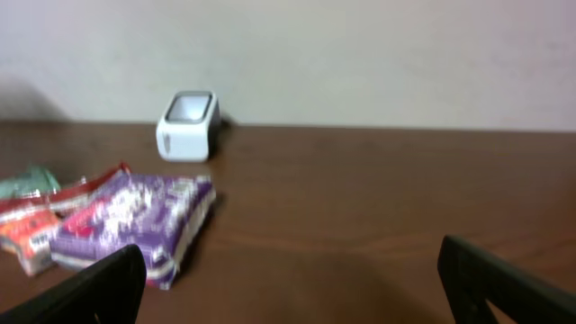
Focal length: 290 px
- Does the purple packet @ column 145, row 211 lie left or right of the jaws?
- Pretty sure it's left.
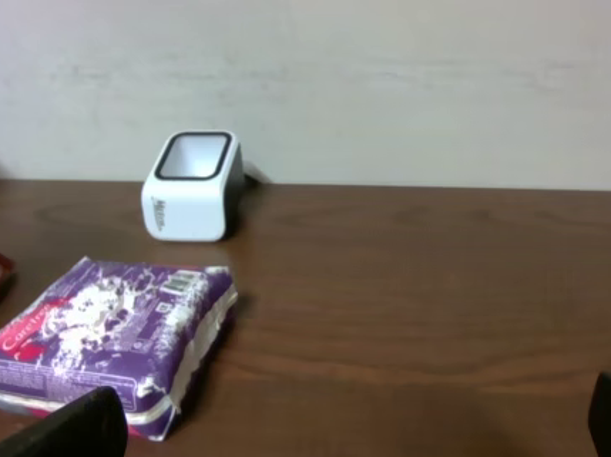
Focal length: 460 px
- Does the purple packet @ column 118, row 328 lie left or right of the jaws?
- Pretty sure it's left.
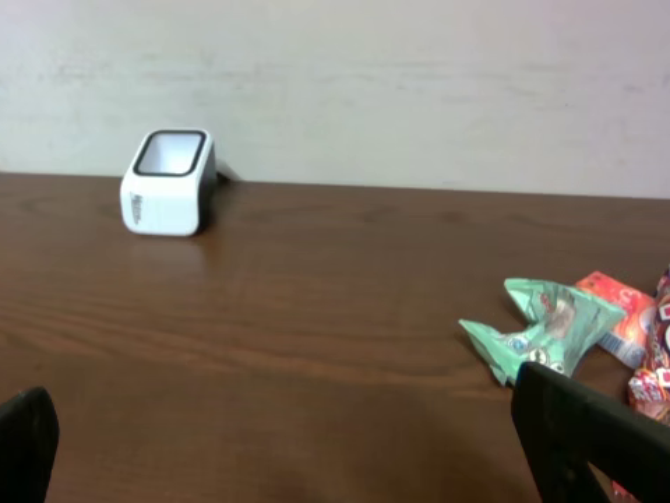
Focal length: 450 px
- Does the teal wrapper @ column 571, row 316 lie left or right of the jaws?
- Pretty sure it's right.
